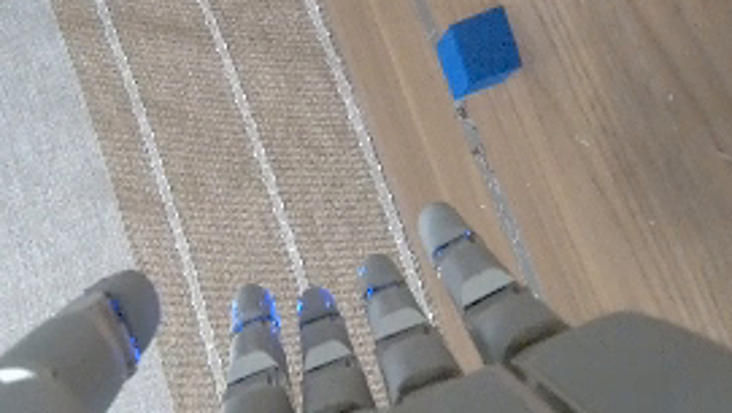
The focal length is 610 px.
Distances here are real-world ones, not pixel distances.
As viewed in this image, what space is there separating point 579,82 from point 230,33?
506 mm

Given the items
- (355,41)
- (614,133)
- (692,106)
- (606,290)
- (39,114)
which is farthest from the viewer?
(39,114)

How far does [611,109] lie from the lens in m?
0.23

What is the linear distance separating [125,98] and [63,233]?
15.1cm

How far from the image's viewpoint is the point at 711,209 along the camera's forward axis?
19.2cm

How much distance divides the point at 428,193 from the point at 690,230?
0.29 meters

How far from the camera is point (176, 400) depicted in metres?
0.57

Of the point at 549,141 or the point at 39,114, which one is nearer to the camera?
the point at 549,141

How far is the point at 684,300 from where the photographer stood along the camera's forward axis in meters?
0.22

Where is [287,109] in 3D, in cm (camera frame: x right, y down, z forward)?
(-8.7, -9.3, 65.2)

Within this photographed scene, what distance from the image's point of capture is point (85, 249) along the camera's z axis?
607 millimetres

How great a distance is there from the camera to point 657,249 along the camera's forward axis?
223mm

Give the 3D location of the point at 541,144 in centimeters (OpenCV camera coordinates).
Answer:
(7.6, -2.4, 28.2)

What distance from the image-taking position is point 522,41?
10.71 inches

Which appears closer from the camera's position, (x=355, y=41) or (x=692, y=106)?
(x=692, y=106)

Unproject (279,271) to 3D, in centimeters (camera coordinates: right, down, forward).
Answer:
(-9.1, 6.2, 60.9)

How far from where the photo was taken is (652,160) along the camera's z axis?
0.21m

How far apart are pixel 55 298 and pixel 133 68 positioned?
0.24 meters

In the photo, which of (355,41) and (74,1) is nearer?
(355,41)

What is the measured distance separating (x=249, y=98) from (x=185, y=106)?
0.233 ft

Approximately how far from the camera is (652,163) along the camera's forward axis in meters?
0.21

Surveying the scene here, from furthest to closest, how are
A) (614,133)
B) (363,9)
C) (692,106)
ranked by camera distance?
1. (363,9)
2. (614,133)
3. (692,106)

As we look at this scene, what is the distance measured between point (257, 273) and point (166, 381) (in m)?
0.14
